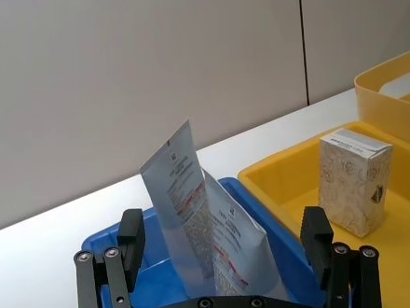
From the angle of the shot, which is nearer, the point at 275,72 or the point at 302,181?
the point at 302,181

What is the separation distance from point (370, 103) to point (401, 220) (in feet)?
0.440

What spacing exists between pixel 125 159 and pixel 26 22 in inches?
8.82

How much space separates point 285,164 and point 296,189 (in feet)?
0.137

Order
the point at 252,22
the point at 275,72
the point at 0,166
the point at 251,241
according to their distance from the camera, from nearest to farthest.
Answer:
the point at 251,241
the point at 0,166
the point at 252,22
the point at 275,72

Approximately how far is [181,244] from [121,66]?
0.305 metres

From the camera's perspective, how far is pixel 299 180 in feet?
1.448

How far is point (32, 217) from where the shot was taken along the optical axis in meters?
0.530

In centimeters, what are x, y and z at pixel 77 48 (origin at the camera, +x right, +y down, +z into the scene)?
(-15.9, -13.2, 46.8)

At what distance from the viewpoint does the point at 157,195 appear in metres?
0.253

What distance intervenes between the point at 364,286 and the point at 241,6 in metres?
0.483

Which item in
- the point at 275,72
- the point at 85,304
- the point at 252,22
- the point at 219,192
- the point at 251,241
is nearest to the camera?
the point at 85,304

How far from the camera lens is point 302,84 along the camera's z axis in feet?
2.147

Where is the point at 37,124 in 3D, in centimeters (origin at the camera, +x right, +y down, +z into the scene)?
(-22.0, -3.8, 48.6)

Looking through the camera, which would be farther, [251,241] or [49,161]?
[49,161]

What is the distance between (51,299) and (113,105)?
26.2 centimetres

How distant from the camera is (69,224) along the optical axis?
0.500 m

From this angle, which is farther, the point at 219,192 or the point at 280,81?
the point at 280,81

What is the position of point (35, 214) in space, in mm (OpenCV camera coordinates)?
(-250, 89, 538)

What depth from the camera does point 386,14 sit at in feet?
2.193

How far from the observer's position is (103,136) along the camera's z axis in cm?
53.4

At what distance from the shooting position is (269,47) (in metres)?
0.592

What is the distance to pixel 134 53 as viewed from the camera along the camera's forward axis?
1.647ft
